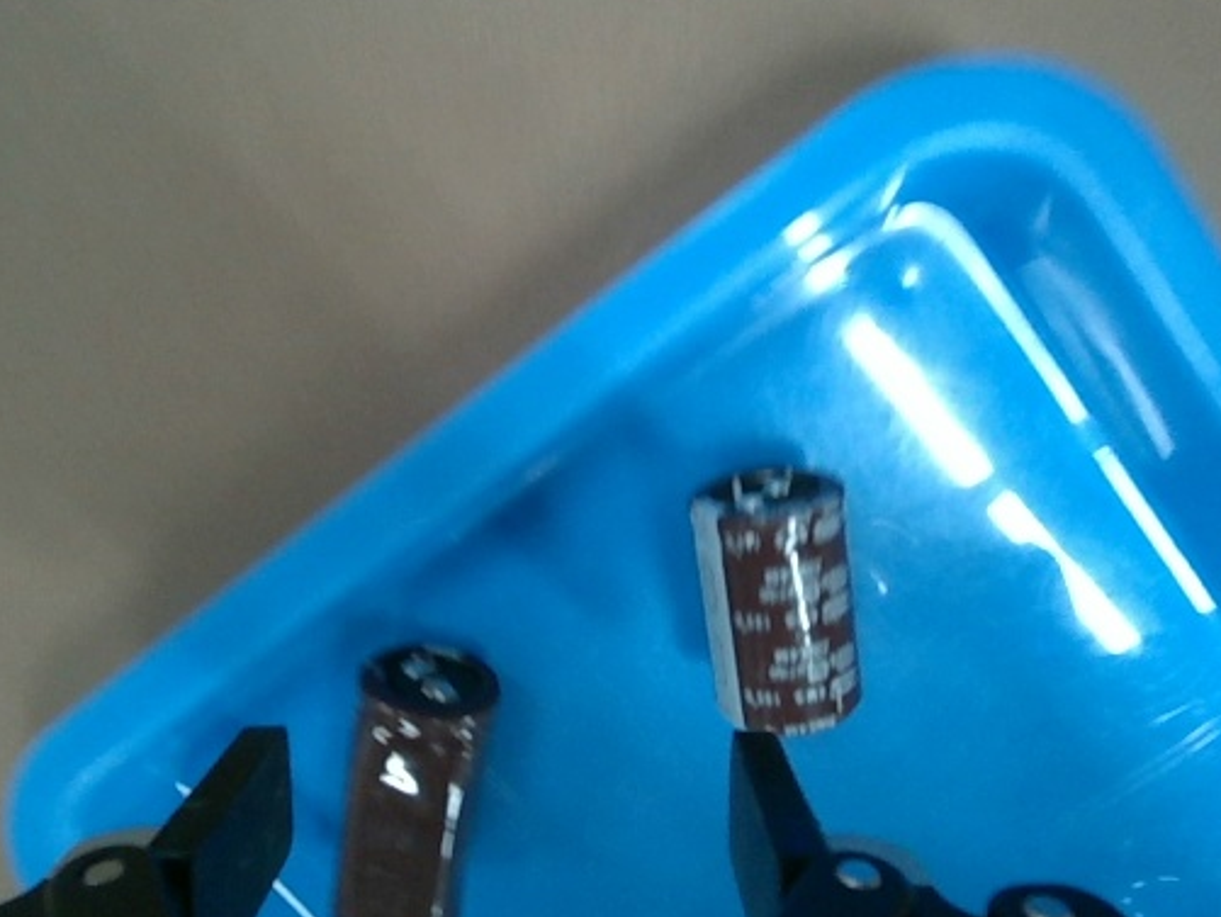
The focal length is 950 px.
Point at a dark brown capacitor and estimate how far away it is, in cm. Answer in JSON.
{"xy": [426, 696], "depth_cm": 19.4}
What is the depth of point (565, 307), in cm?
19.5
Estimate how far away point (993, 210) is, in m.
0.17
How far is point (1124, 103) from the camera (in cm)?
17.9
